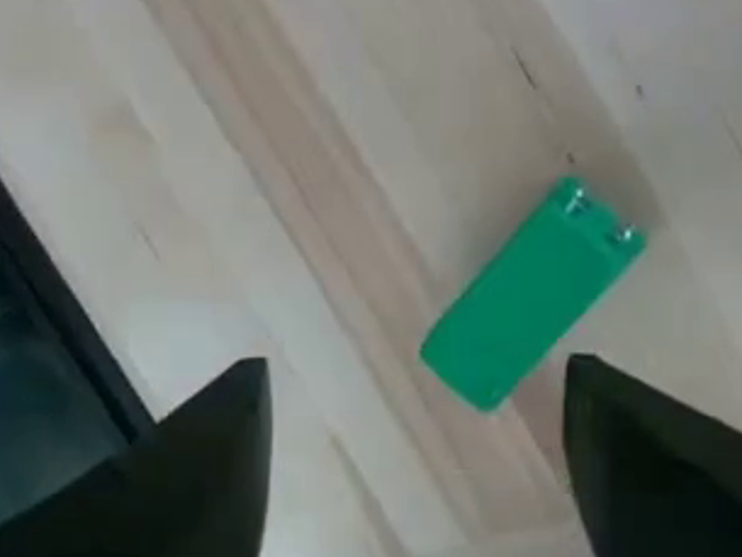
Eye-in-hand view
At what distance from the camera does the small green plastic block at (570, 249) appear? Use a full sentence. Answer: From the viewpoint of this photo, the small green plastic block at (570, 249) is 0.126 m away.
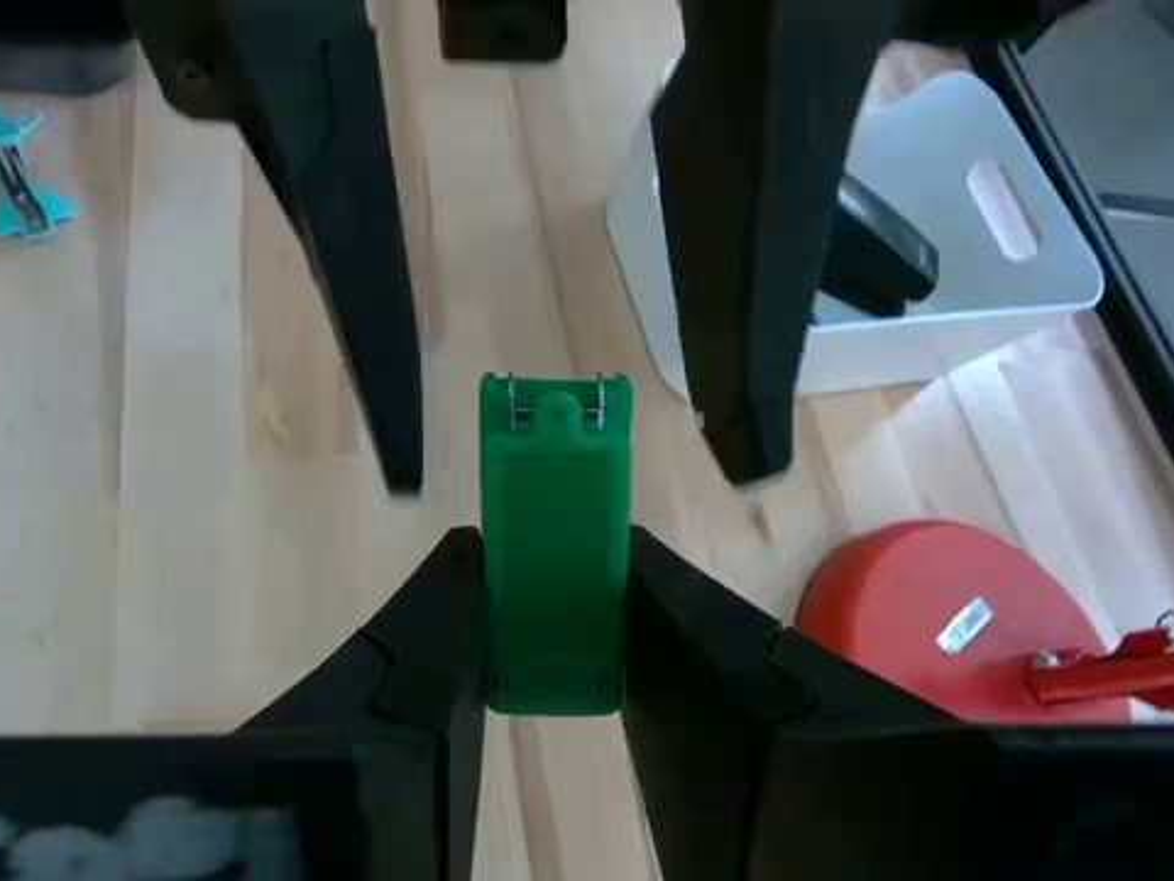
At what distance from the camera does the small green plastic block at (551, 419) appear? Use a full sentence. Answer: From the viewpoint of this photo, the small green plastic block at (551, 419) is 0.090 m away.
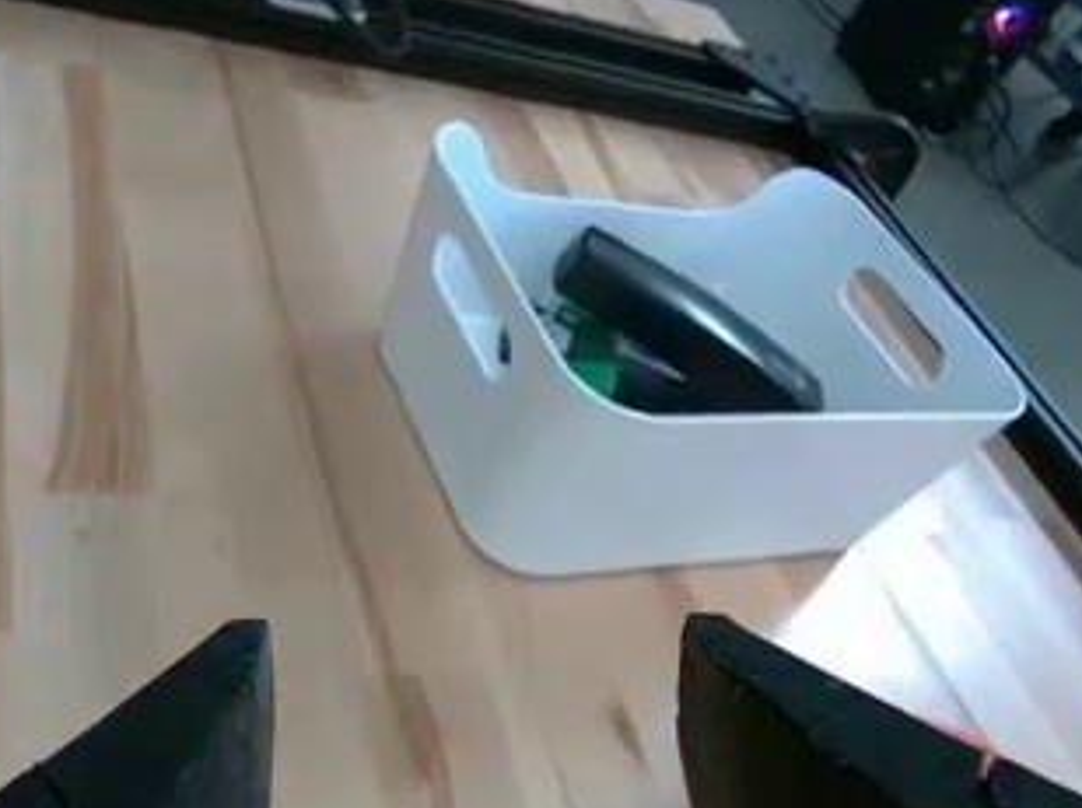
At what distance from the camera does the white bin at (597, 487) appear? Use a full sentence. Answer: From the viewpoint of this photo, the white bin at (597, 487) is 0.334 m away.
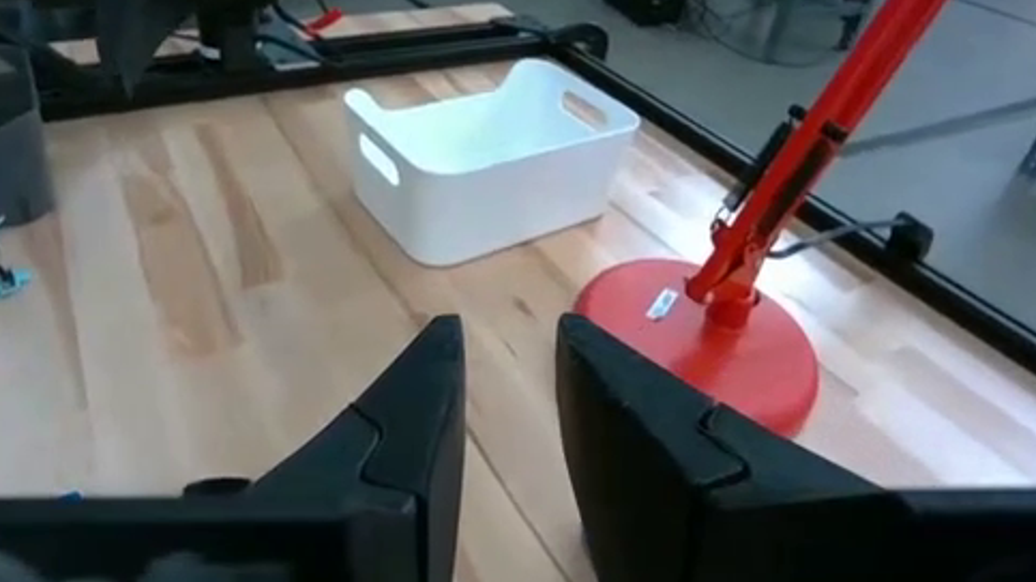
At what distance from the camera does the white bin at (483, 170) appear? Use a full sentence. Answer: From the viewpoint of this photo, the white bin at (483, 170) is 0.450 m away.
